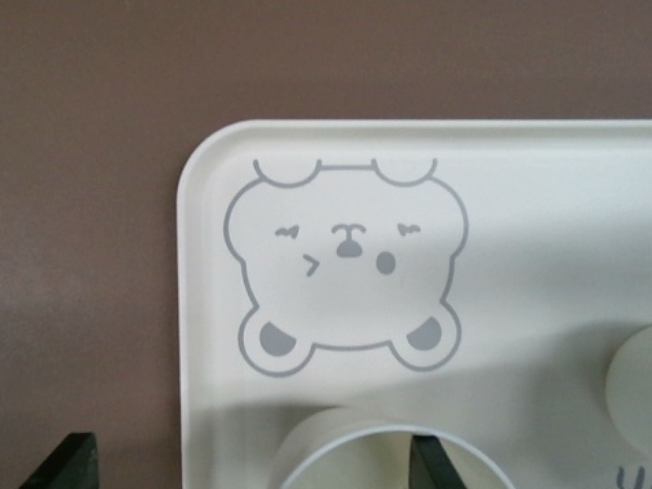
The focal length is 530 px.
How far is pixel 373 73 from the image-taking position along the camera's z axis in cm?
23.5

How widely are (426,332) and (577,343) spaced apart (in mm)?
67

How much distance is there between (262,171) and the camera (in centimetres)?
22.0

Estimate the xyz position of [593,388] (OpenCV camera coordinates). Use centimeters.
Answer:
(11.5, 6.2, 23.4)

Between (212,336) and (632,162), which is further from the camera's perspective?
(632,162)

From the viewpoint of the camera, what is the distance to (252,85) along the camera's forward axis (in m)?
0.23

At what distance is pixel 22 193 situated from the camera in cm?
21.1

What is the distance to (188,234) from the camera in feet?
0.69

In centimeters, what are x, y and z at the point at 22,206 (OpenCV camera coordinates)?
(-12.5, -1.6, 21.0)

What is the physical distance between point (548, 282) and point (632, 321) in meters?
0.04

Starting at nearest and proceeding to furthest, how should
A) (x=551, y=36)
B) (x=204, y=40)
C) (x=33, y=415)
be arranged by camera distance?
(x=33, y=415)
(x=204, y=40)
(x=551, y=36)

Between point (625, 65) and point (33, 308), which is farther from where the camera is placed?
point (625, 65)

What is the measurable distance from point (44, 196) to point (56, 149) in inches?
0.79

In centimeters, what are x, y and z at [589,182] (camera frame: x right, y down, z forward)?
(11.4, -2.7, 24.0)

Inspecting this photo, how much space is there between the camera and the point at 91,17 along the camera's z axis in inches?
8.68

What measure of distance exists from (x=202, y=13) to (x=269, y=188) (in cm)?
8.2

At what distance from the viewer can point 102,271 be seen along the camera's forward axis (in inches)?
8.36

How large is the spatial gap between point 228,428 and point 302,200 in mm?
98

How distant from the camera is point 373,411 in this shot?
21.6cm

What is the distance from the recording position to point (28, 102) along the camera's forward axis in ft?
0.70

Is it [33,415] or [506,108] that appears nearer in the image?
[33,415]

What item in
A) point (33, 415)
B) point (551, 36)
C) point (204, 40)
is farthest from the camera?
point (551, 36)
